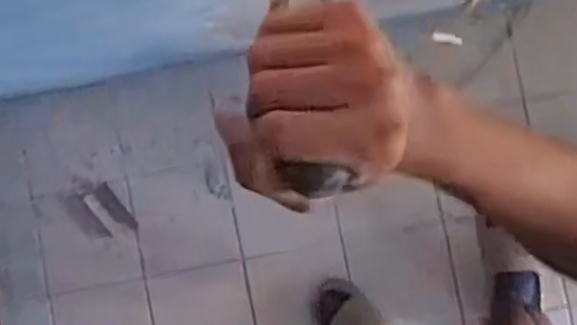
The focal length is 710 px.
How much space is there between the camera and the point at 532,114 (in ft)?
4.762

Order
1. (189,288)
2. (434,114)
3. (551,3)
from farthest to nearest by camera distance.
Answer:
1. (189,288)
2. (551,3)
3. (434,114)

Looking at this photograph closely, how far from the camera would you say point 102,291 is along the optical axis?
154.7cm

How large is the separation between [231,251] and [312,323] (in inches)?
8.97

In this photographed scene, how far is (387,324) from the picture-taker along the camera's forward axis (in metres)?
1.498

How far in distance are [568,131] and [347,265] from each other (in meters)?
0.534

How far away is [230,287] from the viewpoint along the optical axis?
1.533m

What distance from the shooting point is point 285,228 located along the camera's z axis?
60.03 inches

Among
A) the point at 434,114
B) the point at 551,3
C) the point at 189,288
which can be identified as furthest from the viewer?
the point at 189,288

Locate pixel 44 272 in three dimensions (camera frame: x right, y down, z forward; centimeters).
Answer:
(-52.0, 23.4, 155.1)

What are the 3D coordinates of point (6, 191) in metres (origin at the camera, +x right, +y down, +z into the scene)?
(-0.594, 0.060, 1.518)

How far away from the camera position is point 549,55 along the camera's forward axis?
4.658 feet

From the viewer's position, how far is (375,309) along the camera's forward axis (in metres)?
1.517

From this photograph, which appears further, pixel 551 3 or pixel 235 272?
pixel 235 272

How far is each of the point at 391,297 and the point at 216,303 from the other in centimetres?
36.8

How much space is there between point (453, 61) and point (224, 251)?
624 millimetres

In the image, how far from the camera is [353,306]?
152.0 cm

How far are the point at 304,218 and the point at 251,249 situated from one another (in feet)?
0.431

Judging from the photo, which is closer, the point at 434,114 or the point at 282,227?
the point at 434,114

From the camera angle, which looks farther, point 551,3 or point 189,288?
point 189,288

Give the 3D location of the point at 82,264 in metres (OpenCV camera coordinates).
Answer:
(-0.439, 0.215, 1.549)

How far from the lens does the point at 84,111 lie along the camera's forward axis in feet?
4.951

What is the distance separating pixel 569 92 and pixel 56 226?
3.630 feet
